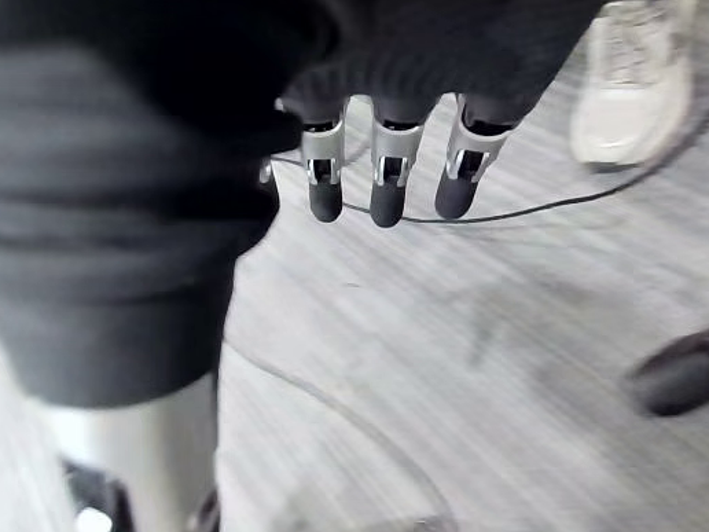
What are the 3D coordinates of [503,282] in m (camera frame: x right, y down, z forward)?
(0.215, 0.025, 0.626)

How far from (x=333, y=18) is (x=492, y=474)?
24.09 inches

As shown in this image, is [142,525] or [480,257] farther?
[480,257]

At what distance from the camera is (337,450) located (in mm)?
659

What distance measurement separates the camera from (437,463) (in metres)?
0.59

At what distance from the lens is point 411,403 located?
0.63 meters

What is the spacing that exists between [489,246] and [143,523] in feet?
2.07

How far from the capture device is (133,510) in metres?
0.07

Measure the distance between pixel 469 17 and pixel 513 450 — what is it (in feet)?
1.93

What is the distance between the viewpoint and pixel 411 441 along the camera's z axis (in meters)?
0.61

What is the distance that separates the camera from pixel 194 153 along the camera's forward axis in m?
0.05

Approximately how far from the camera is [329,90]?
0.10 m

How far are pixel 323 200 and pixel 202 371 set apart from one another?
14.0 cm

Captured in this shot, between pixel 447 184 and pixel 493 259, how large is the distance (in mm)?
489

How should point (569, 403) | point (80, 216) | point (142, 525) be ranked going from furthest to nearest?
point (569, 403), point (142, 525), point (80, 216)

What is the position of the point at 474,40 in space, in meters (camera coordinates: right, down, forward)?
(0.022, -0.042, 0.082)

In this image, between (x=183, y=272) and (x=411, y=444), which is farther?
(x=411, y=444)

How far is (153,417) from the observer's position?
69mm

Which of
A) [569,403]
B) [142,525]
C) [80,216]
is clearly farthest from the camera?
[569,403]

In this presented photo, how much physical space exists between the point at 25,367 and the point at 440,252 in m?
0.65

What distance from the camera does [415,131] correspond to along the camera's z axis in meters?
0.15

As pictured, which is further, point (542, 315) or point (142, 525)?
point (542, 315)

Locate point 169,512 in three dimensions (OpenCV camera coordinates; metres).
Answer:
(-0.036, 0.048, 0.075)
